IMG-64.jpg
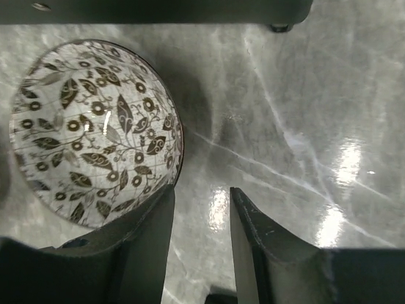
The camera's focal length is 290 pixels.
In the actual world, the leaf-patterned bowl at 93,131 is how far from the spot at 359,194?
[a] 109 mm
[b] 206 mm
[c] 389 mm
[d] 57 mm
[b]
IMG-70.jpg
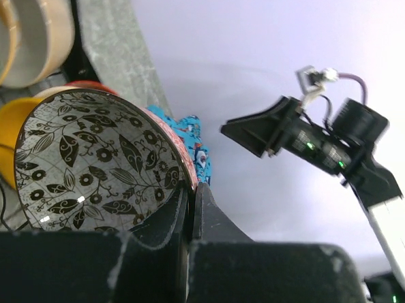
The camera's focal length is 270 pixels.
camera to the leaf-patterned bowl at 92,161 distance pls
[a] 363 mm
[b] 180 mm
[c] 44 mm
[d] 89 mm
[b]
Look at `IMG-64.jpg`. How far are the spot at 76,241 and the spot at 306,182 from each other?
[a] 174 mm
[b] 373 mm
[a]
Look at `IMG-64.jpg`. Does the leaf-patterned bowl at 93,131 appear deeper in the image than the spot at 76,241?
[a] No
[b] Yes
[b]
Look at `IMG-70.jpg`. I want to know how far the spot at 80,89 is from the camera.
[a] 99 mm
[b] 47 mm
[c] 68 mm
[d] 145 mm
[d]
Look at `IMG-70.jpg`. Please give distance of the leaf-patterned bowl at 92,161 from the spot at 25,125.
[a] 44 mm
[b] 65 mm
[a]
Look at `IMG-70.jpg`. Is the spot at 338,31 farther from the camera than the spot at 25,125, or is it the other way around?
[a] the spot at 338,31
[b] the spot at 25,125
[a]
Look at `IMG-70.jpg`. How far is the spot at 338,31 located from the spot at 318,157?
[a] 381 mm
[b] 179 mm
[a]
